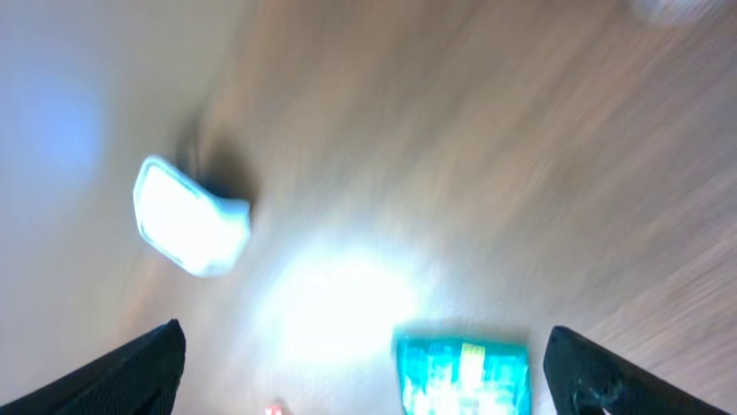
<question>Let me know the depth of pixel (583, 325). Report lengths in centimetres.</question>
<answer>roughly 32.4 centimetres</answer>
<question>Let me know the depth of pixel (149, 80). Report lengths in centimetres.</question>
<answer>roughly 42.8 centimetres</answer>
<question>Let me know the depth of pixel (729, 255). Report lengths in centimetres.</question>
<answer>roughly 27.2 centimetres</answer>
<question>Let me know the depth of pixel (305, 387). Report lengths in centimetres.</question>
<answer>roughly 49.4 centimetres</answer>
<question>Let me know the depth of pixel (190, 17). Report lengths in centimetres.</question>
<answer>roughly 41.2 centimetres</answer>
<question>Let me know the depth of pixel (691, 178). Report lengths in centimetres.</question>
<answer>roughly 27.9 centimetres</answer>
